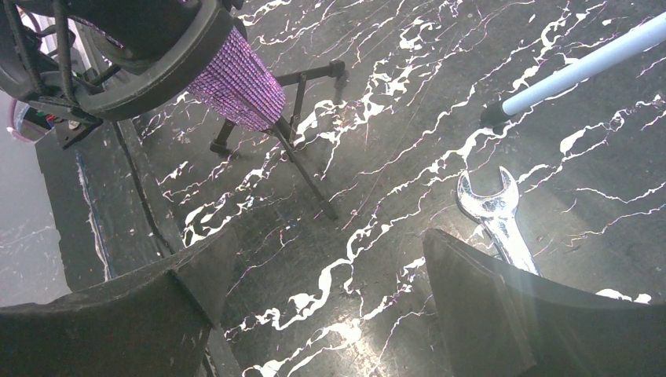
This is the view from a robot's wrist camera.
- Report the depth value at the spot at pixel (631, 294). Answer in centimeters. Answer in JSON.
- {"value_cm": 23.1}
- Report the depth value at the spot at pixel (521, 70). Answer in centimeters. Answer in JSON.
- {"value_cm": 30.9}
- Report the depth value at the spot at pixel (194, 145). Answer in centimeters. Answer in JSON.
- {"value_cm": 40.1}
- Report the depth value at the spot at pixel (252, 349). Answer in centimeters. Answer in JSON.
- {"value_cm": 29.8}
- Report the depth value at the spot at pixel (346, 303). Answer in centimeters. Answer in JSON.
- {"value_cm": 28.7}
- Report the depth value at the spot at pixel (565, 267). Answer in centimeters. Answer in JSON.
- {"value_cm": 24.7}
